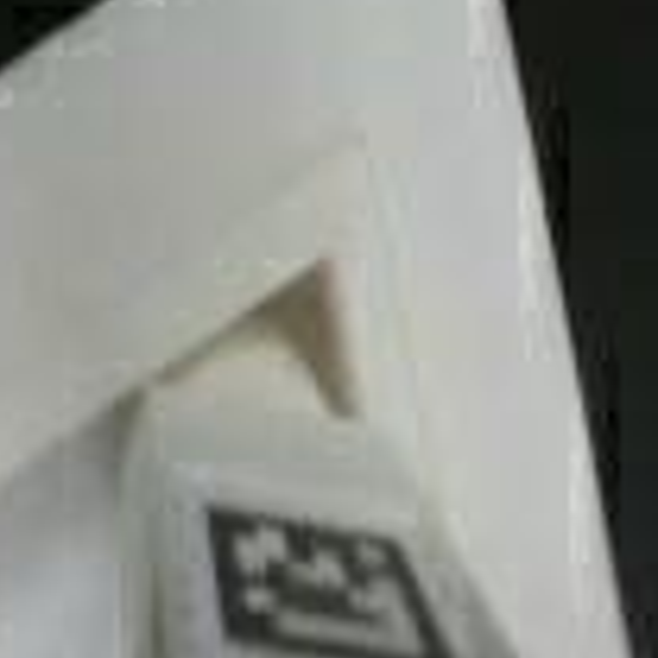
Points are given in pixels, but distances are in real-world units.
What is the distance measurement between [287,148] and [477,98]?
2.5 centimetres

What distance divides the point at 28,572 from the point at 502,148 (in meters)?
0.080

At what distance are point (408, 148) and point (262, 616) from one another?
2.45 inches

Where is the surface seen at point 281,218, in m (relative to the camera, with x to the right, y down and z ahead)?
(-0.006, -0.008, 0.128)

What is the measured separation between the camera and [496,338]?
0.135 m

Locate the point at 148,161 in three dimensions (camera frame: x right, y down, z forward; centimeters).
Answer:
(-2.3, -1.2, 12.5)

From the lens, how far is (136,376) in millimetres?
127

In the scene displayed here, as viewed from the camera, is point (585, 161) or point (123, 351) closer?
point (123, 351)

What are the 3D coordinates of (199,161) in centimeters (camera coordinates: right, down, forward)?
(-1.6, -1.2, 12.6)

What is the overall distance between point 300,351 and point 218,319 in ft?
0.045

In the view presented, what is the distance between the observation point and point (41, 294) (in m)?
0.124

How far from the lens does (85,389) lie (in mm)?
126

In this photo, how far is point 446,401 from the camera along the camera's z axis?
13.5 centimetres

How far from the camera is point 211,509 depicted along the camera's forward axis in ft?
0.288

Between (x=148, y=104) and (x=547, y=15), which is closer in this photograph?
(x=148, y=104)

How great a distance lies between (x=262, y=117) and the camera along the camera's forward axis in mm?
127

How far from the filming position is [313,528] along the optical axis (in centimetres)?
9.1

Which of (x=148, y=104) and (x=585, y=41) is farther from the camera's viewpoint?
(x=585, y=41)

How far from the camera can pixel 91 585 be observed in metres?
0.156

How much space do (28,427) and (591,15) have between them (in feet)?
0.312
